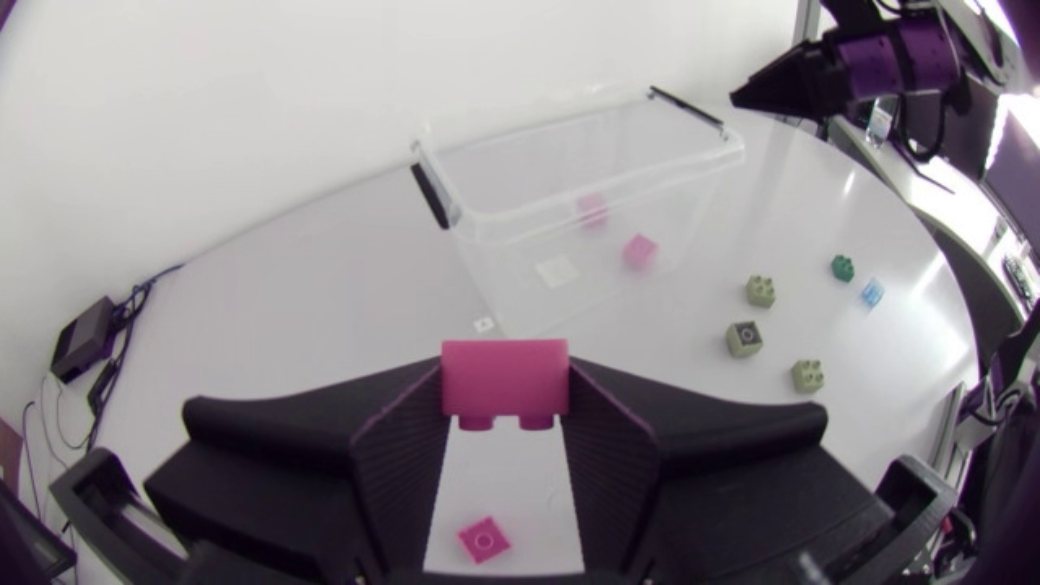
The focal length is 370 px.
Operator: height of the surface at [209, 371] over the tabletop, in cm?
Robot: 0.0
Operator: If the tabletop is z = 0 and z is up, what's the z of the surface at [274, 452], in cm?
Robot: 27.2
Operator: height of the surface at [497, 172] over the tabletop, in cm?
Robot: 10.2
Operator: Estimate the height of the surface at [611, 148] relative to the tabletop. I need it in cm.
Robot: 9.3
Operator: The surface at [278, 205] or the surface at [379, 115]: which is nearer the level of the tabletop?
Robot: surface at [278, 205]
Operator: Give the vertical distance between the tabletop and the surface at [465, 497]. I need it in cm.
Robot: 0.0
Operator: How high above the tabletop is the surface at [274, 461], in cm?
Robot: 27.0
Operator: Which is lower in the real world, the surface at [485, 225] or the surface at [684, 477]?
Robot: surface at [485, 225]
